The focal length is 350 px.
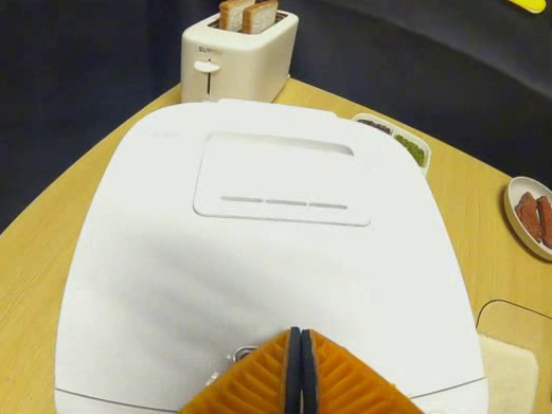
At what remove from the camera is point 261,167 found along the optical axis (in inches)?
8.04

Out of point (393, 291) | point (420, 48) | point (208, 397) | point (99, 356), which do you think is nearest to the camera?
point (208, 397)

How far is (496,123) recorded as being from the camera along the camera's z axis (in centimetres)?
59.2

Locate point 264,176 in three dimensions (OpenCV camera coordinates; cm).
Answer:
(-0.7, -2.1, 20.0)

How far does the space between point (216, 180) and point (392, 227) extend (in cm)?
10.7

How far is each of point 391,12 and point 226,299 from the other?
25.12 inches

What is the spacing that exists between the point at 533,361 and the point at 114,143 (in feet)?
2.157

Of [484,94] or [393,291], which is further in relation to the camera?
[484,94]

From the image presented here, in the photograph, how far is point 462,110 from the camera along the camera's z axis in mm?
605

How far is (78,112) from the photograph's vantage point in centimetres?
66.0

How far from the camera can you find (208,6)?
0.616 meters

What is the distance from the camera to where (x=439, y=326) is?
150 millimetres

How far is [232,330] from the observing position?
141 mm

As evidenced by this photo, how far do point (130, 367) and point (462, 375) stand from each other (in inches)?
6.19

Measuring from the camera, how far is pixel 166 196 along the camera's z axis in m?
0.181

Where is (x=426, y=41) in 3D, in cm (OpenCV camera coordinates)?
(28.3, -36.5, 53.3)

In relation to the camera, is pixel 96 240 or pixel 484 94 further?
pixel 484 94

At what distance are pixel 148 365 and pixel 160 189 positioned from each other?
0.107m

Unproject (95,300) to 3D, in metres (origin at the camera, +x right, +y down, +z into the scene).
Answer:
(-0.086, 0.049, 0.137)

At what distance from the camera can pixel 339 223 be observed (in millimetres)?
185

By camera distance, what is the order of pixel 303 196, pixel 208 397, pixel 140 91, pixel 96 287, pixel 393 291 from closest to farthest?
pixel 208 397
pixel 96 287
pixel 393 291
pixel 303 196
pixel 140 91

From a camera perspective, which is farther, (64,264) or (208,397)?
(64,264)
